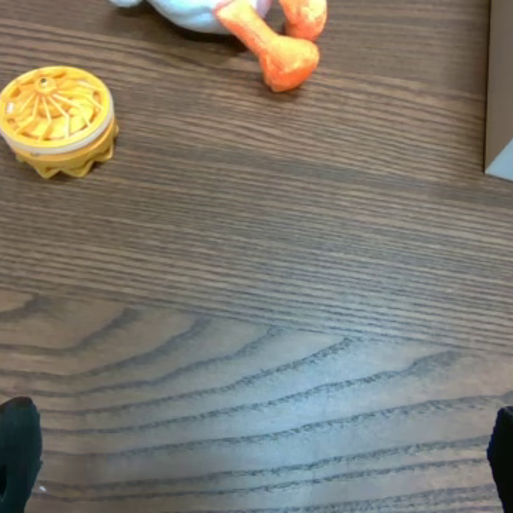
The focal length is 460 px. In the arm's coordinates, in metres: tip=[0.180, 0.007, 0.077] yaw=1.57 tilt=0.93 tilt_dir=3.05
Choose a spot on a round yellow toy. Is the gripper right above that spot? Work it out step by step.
Round yellow toy: pixel (56, 121)
Spot straight below the gripper: (236, 452)
Offset right in the picture: about -0.086 m
Offset up in the picture: about 0.130 m
Picture right, in the arm's axes = (cos(yaw), sin(yaw)) = (cos(1.57), sin(1.57)) = (0.001, 1.000)
Picture up, in the arm's axes = (-sin(yaw), cos(yaw)) = (-1.000, 0.001)
Move = offset right * picture right + offset up * picture up = -0.086 * (0.001, 1.000) + 0.130 * (-1.000, 0.001) = (-0.130, -0.086) m
Goal = tip + move = (0.180, 0.007) + (-0.130, -0.086) = (0.050, -0.079) m
Distance to move = sqrt((-0.130)^2 + (-0.086)^2) = 0.156 m
Lined up (within 0.02 m)? 0.156 >= 0.02, so no
